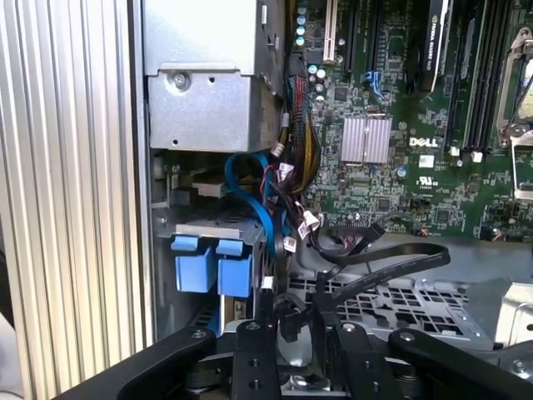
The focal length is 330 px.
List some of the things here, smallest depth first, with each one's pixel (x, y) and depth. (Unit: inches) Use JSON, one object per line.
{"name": "black flat cable", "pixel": [437, 256], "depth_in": 7.4}
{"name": "multicolored wire bundle", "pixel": [301, 141], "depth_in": 10.0}
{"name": "black flat cable", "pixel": [281, 274], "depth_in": 10.1}
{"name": "silver heatsink", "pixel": [366, 140], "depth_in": 12.3}
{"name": "green motherboard", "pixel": [438, 157], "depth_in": 12.3}

